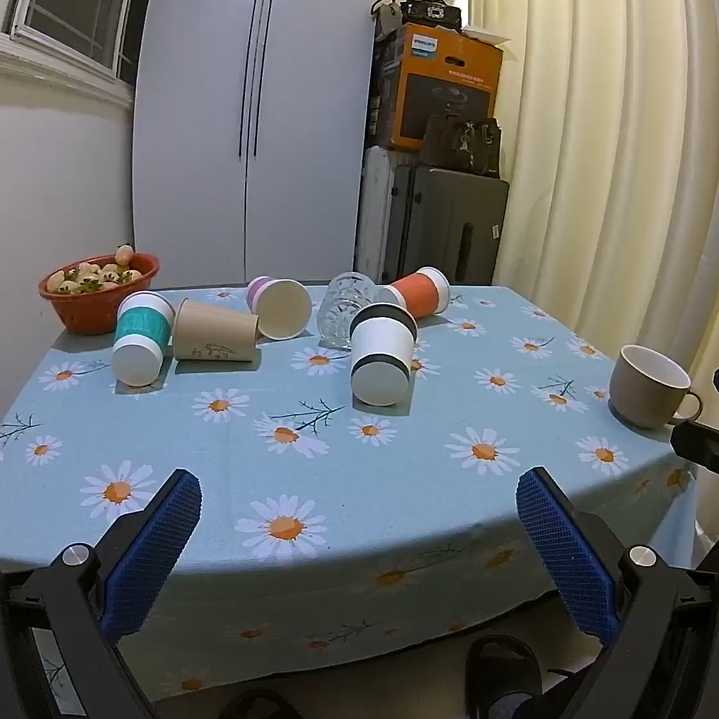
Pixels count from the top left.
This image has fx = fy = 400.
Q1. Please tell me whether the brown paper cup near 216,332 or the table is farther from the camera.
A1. brown paper cup

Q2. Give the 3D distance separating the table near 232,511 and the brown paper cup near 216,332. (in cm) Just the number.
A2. 20.4

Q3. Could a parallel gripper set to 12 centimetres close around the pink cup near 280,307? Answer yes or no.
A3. yes

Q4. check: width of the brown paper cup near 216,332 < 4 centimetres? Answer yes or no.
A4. no

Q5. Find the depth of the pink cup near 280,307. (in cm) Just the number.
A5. 46.6

